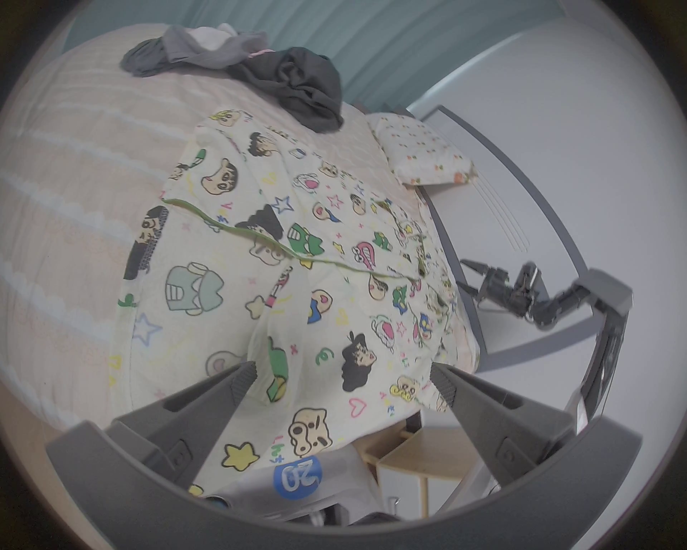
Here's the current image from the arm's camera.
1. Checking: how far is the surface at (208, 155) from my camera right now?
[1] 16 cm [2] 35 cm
[1] 16 cm
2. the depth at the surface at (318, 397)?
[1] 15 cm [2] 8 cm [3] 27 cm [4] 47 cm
[1] 15 cm
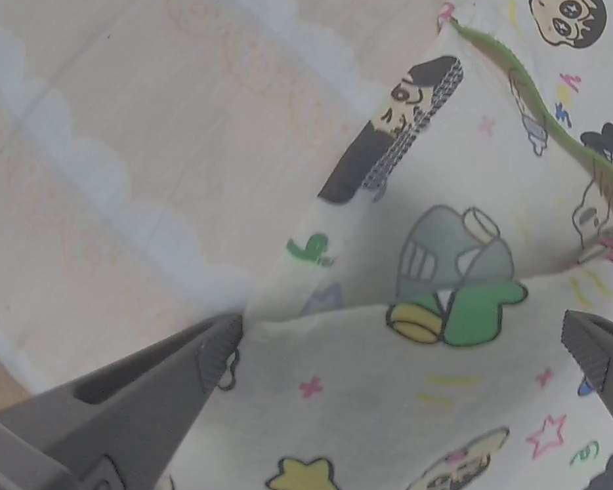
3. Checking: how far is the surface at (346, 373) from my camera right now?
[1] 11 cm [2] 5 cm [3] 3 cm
[1] 11 cm
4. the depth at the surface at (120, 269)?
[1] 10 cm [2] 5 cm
[1] 10 cm
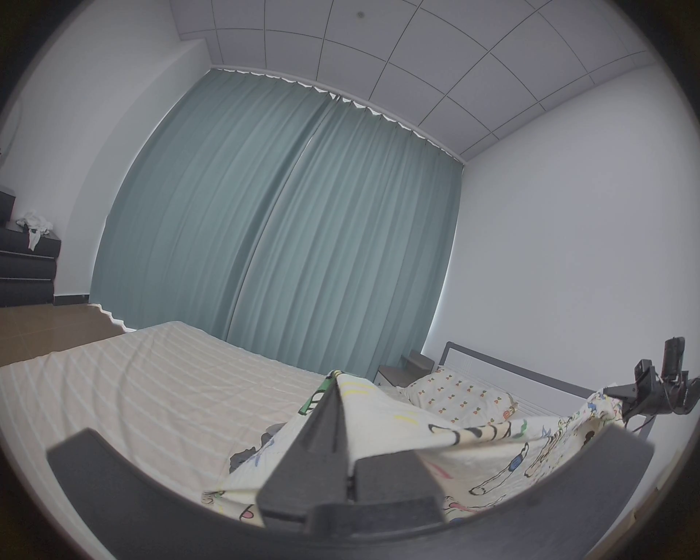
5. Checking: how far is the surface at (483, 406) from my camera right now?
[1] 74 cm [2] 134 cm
[1] 74 cm
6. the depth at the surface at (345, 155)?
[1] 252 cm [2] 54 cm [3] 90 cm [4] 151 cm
[4] 151 cm
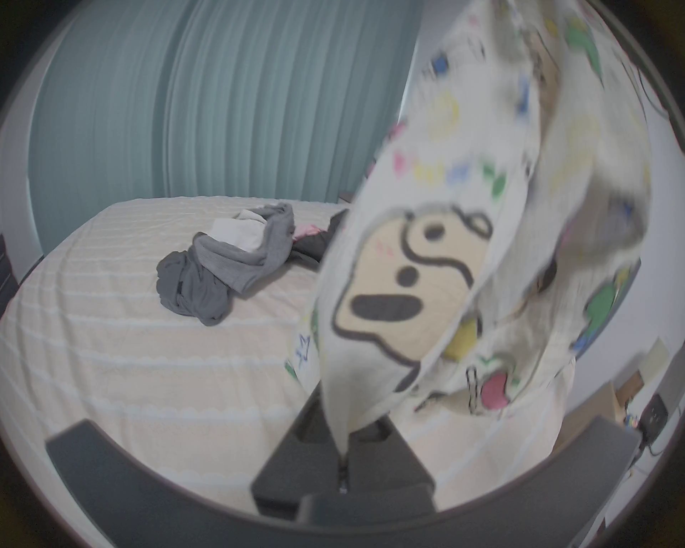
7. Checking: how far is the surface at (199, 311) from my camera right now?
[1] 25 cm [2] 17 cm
[1] 25 cm
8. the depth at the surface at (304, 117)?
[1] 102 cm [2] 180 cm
[1] 102 cm
